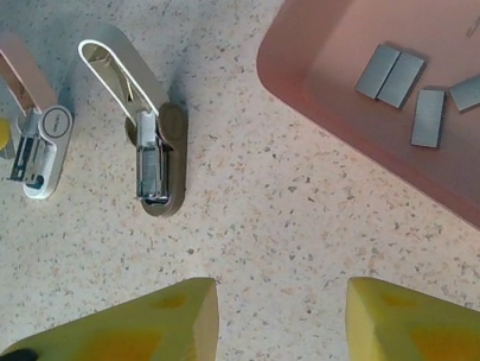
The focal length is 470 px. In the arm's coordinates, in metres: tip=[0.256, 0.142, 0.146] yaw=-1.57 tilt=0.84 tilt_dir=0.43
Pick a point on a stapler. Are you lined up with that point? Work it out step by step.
Stapler: at (26, 130)
Going straight down, the gripper lands at: (408, 279)
Error right in the image ≈ -0.242 m
Error up in the image ≈ 0.097 m
Image right, in the arm's axes = (cos(yaw), sin(yaw)) = (cos(-1.57), sin(-1.57)) = (0.001, -1.000)
Image up, in the arm's axes = (-sin(yaw), cos(yaw)) = (1.000, 0.001)
Move = error right × image right + error up × image up = -0.242 × (0.001, -1.000) + 0.097 × (1.000, 0.001) = (0.097, 0.242) m
Goal = tip + move = (0.256, 0.142) + (0.097, 0.242) = (0.353, 0.384) m
Distance to move = √(0.097² + 0.242²) = 0.261 m
Lined up (within 0.02 m)? 0.261 ≥ 0.02, so no
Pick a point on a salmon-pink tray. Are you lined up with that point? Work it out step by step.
Salmon-pink tray: at (296, 64)
Going straight down, the gripper lands at: (408, 279)
Error right in the image ≈ -0.045 m
Error up in the image ≈ 0.108 m
Image right, in the arm's axes = (cos(yaw), sin(yaw)) = (cos(-1.57), sin(-1.57)) = (0.001, -1.000)
Image up, in the arm's axes = (-sin(yaw), cos(yaw)) = (1.000, 0.001)
Move = error right × image right + error up × image up = -0.045 × (0.001, -1.000) + 0.108 × (1.000, 0.001) = (0.108, 0.045) m
Goal = tip + move = (0.256, 0.142) + (0.108, 0.045) = (0.364, 0.187) m
Distance to move = √(0.108² + 0.045²) = 0.117 m
Lined up (within 0.02 m)? 0.117 ≥ 0.02, so no
